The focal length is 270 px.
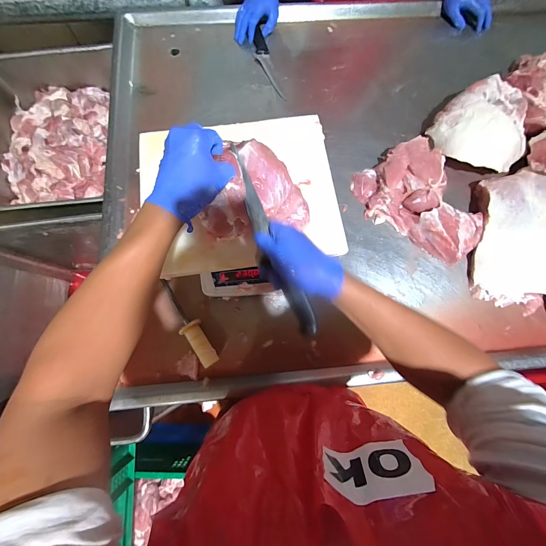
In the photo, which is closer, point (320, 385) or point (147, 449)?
point (320, 385)

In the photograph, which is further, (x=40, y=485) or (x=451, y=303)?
(x=451, y=303)

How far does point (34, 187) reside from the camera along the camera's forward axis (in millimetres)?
963

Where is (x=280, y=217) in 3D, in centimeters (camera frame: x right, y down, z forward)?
(1.2, -9.5, 45.3)

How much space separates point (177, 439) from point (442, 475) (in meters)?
1.21

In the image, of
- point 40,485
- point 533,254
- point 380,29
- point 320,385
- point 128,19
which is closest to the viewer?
point 40,485

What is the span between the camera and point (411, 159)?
2.233ft

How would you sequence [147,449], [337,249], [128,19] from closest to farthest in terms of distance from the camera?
[337,249] → [128,19] → [147,449]

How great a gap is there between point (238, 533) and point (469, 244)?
2.378 ft

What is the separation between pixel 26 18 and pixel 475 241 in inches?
70.43

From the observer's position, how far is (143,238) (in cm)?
28.6

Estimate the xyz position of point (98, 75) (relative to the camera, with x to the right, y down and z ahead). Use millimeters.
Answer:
(-768, -866, 1176)

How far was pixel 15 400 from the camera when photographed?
0.22m

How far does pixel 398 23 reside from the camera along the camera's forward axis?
0.90 metres

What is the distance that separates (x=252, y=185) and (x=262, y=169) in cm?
3.2

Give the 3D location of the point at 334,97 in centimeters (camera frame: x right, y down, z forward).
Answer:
(25.1, -71.1, 108.5)

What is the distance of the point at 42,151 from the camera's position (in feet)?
3.07

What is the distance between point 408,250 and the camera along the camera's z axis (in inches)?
26.75

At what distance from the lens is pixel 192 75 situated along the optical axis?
812 mm

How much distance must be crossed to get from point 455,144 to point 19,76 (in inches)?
63.71

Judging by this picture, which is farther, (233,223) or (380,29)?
(380,29)

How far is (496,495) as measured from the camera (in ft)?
0.60

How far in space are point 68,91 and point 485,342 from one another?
171.9 cm
